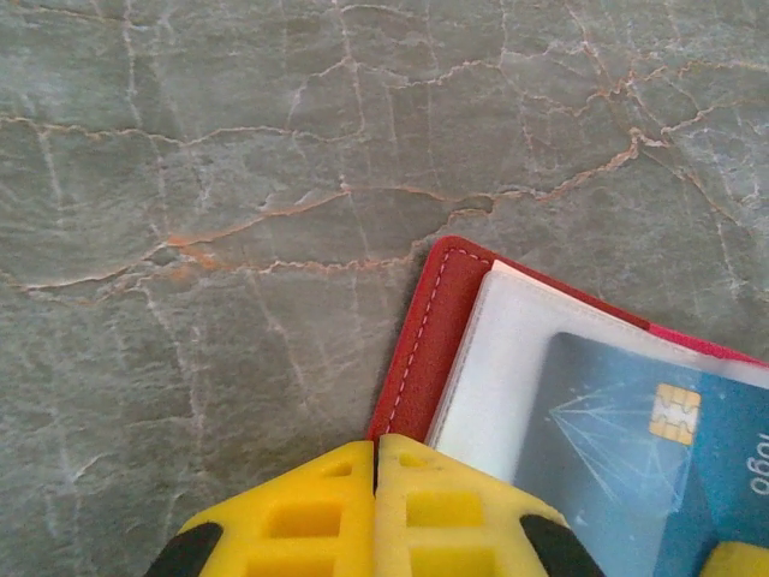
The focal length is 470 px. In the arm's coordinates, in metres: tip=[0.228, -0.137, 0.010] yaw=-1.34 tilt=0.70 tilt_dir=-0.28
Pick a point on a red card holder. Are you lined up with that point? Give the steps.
Red card holder: at (423, 339)
Where the gripper would land if lowered vertically: (377, 460)
Offset right in the picture ≈ 0.011 m
Offset up in the picture ≈ 0.025 m
Picture right, in the arm's axes = (cos(yaw), sin(yaw)) = (cos(-1.34), sin(-1.34)) = (0.229, -0.973)
Picture up, in the arm's axes = (-sin(yaw), cos(yaw)) = (0.973, 0.229)
Move = offset right × picture right + offset up × picture up = 0.011 × (0.229, -0.973) + 0.025 × (0.973, 0.229) = (0.027, -0.005) m
Goal = tip + move = (0.228, -0.137) + (0.027, -0.005) = (0.255, -0.142) m
Distance to move = √(0.027² + (-0.005)²) = 0.027 m
Lined up (within 0.02 m)? 0.027 ≥ 0.02, so no
